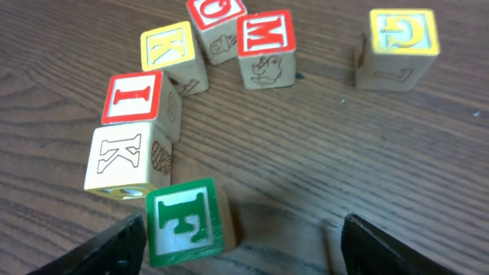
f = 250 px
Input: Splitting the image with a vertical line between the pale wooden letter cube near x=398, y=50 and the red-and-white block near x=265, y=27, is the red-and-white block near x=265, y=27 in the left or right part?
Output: Left
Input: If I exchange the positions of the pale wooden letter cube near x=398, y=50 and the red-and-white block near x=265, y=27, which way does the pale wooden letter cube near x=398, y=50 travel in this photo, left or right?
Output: Left
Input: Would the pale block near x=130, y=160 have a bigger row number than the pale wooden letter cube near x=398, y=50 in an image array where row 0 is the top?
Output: Yes
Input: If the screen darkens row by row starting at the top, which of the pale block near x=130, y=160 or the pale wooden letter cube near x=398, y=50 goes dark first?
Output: The pale wooden letter cube
